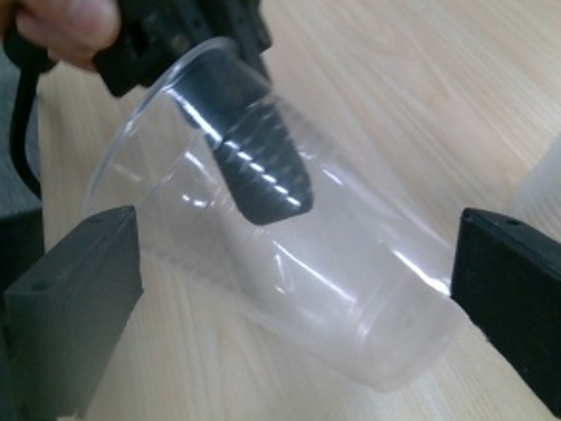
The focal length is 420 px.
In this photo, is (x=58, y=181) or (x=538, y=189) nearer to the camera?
(x=538, y=189)

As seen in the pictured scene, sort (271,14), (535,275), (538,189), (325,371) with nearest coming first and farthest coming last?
(535,275) < (325,371) < (538,189) < (271,14)

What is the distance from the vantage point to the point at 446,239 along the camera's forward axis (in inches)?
8.52

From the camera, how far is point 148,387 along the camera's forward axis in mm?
171

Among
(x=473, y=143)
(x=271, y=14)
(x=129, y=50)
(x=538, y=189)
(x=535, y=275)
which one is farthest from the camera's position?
(x=271, y=14)

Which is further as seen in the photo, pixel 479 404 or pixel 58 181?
pixel 58 181

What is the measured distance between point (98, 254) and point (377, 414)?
14.1 centimetres

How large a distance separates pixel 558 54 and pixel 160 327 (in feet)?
1.070

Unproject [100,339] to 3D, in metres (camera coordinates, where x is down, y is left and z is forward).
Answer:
(0.023, 0.032, 0.073)

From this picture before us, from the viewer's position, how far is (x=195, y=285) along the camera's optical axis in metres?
0.197

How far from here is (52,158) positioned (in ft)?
0.785

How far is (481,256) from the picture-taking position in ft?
0.293

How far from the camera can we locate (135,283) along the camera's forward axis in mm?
90

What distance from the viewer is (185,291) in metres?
0.196

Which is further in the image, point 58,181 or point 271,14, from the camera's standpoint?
point 271,14

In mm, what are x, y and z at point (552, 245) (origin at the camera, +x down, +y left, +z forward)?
(6, -50, 80)

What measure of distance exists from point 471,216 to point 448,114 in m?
0.196

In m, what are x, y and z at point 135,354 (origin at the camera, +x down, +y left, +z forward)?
(0.063, 0.063, 0.178)

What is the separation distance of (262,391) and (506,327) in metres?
0.115

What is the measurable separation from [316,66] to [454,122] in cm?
10.0

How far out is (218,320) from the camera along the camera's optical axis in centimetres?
18.8

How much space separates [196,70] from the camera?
10.2cm

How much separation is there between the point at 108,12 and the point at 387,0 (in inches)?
11.61
